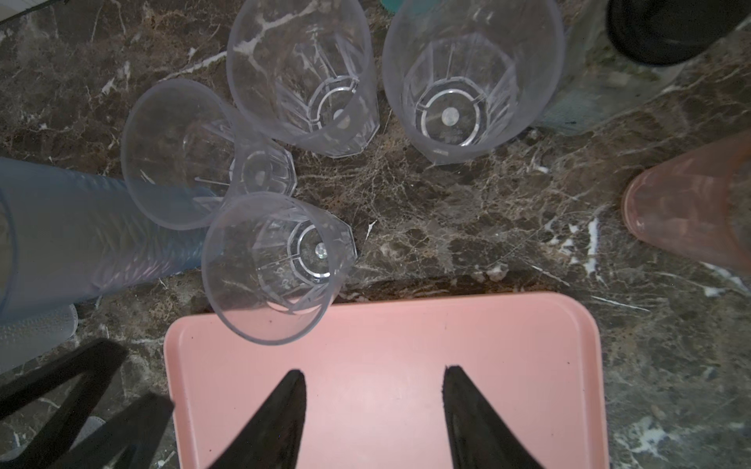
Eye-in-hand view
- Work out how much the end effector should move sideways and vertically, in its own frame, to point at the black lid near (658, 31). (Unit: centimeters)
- Move 11.0 centimeters to the right and 10.6 centimeters up.
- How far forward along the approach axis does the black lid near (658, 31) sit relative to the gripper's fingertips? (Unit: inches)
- Approximately 2.3 inches.
